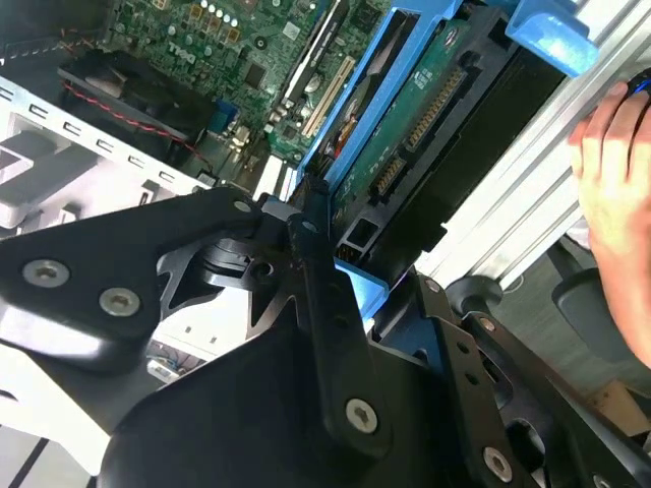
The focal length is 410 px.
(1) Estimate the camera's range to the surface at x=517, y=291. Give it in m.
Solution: It's roughly 1.549 m from the lens.
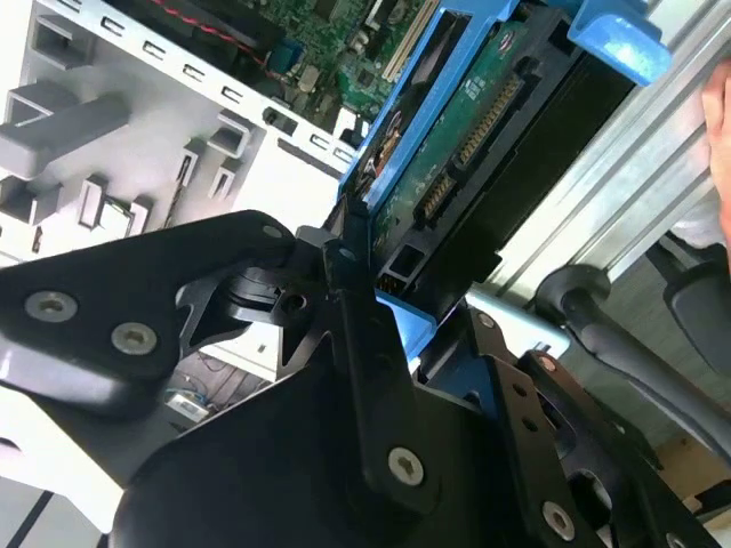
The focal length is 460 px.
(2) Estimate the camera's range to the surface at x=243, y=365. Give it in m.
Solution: It's roughly 0.589 m from the lens.
